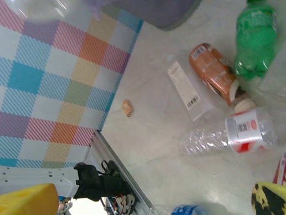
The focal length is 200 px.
Q1. What is the current distance between the fingertips and the loose bottles at column 237, row 131? Tell me briefly.
A1. Straight-line range from the fingertips to the loose bottles at column 237, row 131: 23.4 cm.

